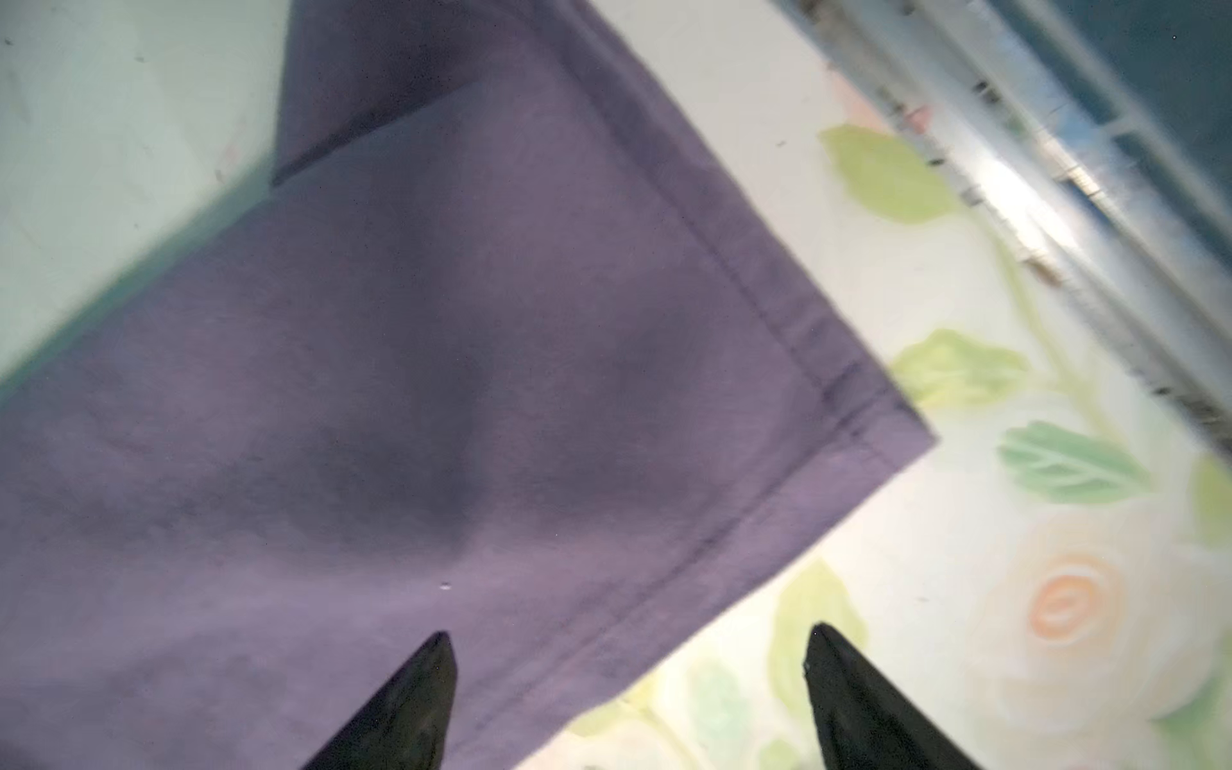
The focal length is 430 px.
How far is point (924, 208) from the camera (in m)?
0.12
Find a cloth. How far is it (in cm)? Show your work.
Pixel: (498, 402)
Endpoints: (192, 253), (563, 723)
Apparent size = sqrt((563 - 192)^2 + (723 - 253)^2) = 599 px
Actual size: about 16.9 cm
Depth = focal length * actual size / apparent size = 430 * 16.9 / 599 = 12.1 cm
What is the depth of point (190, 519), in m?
0.13
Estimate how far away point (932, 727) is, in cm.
6.6
